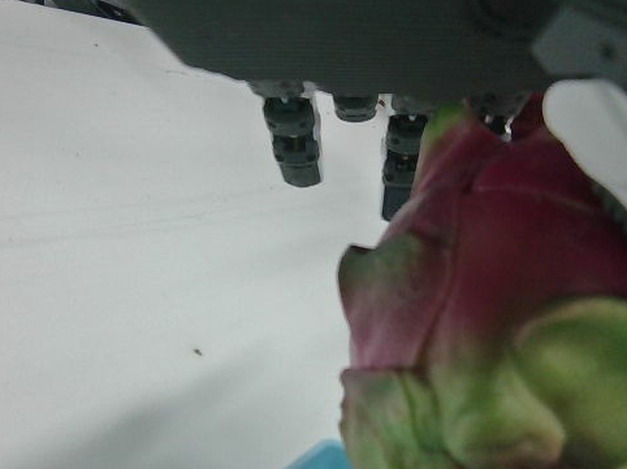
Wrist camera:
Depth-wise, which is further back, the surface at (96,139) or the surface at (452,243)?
The surface at (96,139).
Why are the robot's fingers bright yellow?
They're dark grey, not yellow.
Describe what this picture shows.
A dark robotic hand is over a white surface beside a pinkish-red and green dragon fruit, with a bit of something blue at the bottom edge.
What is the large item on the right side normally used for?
It is a fruit that is normally eaten.
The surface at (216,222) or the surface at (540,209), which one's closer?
The surface at (540,209).
